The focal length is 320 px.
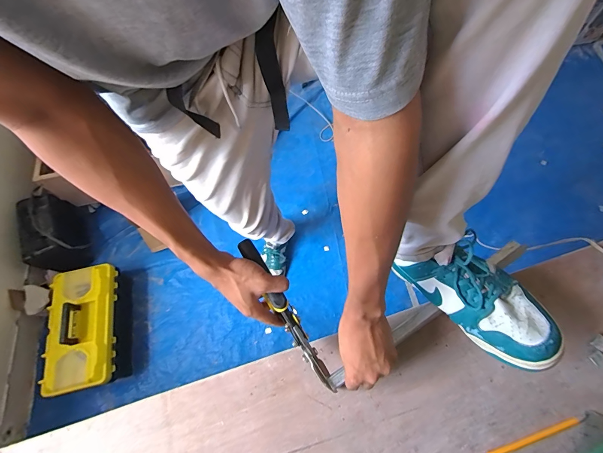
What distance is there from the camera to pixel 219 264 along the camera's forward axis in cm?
43.1

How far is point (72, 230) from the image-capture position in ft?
4.402

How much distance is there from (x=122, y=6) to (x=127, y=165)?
18.7cm

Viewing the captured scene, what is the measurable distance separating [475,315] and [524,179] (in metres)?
1.205

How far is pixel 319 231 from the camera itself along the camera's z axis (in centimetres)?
135.7

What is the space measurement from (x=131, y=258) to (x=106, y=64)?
1.289m

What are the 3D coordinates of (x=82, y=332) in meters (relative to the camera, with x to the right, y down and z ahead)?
(-0.722, 0.347, 1.134)

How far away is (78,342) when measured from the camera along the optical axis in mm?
1117

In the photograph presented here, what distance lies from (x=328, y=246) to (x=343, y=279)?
0.488 feet

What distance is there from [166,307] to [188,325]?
120 mm

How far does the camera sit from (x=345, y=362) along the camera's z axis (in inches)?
16.51

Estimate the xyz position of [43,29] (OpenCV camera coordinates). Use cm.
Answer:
(-17.7, -13.7, 23.0)

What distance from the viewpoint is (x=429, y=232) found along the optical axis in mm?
402

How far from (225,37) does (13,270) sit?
1.465 meters

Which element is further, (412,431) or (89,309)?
(89,309)

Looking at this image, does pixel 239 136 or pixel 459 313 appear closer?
pixel 459 313

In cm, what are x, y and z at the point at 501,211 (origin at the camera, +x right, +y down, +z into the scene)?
(82.7, -6.5, 124.6)

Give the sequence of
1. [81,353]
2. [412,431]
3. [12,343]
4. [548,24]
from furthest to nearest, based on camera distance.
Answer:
[12,343] → [81,353] → [412,431] → [548,24]

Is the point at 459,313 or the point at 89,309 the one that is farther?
the point at 89,309

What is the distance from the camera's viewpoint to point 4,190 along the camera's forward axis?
1312mm

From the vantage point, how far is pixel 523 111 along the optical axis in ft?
0.819

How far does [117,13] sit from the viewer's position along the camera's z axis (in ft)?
0.753

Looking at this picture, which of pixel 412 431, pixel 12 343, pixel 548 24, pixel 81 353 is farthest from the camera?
pixel 12 343
